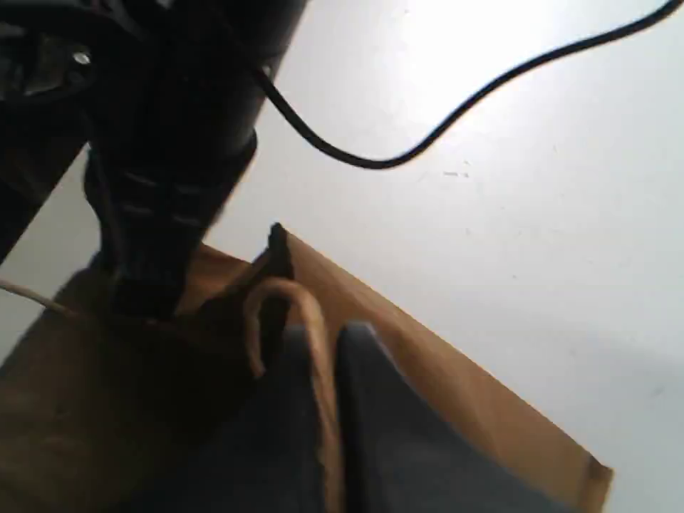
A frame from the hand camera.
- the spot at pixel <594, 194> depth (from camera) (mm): 492
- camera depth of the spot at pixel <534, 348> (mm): 456
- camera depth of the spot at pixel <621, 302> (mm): 461
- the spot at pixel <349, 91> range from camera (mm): 553
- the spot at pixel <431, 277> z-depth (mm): 482
